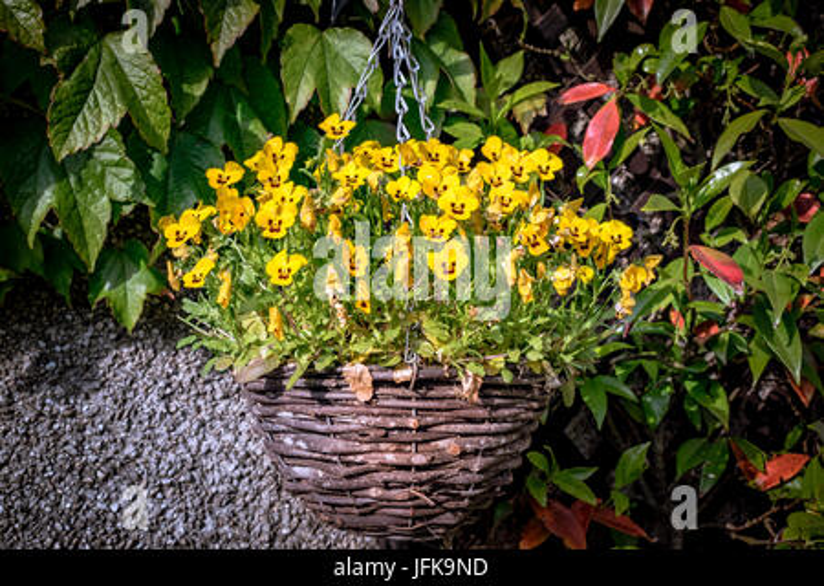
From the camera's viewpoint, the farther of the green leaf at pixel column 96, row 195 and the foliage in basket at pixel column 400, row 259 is the green leaf.
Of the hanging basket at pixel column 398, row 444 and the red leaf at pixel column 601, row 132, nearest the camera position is the hanging basket.
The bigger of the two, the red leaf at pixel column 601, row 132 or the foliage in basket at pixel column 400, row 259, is the foliage in basket.
